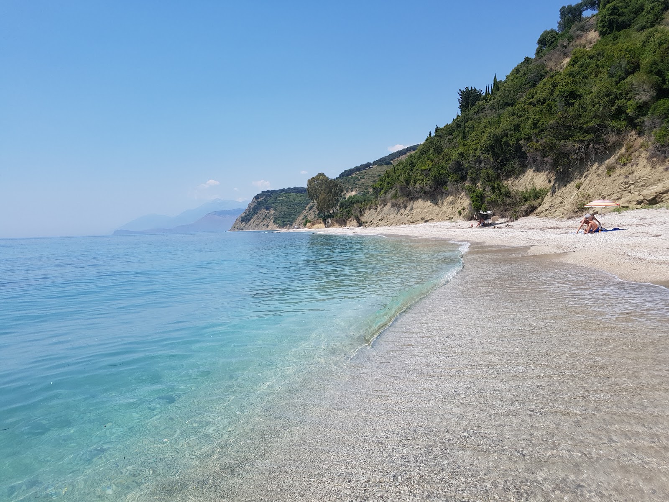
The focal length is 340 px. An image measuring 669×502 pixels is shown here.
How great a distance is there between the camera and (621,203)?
23.4m

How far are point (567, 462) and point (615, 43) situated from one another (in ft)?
169

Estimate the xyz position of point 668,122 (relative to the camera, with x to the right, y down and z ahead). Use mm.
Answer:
(21562, -8277, 22203)

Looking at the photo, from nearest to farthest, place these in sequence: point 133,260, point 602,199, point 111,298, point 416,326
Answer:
point 416,326, point 111,298, point 602,199, point 133,260

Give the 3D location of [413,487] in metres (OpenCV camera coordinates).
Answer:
(0.59, 1.78, 2.58)

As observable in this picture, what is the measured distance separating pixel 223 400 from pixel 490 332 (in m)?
4.46

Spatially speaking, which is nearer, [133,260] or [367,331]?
[367,331]

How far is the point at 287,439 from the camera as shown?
3.50 m

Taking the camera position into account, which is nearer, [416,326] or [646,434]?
[646,434]

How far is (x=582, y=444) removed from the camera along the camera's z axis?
283 centimetres

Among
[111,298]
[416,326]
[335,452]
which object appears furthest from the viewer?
[111,298]

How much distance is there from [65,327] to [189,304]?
3.07 meters

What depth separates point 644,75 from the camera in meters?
23.9

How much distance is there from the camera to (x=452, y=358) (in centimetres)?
511

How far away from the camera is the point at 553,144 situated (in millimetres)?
30812

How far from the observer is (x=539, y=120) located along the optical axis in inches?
1307

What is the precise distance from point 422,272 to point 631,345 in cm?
886

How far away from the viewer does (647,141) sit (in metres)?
24.1

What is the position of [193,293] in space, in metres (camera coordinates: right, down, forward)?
(-5.17, 1.57, 12.59)

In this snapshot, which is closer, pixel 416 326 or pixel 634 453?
pixel 634 453

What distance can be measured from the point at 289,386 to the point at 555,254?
1418cm

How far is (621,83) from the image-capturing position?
87.1 feet

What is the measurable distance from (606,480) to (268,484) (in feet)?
8.22
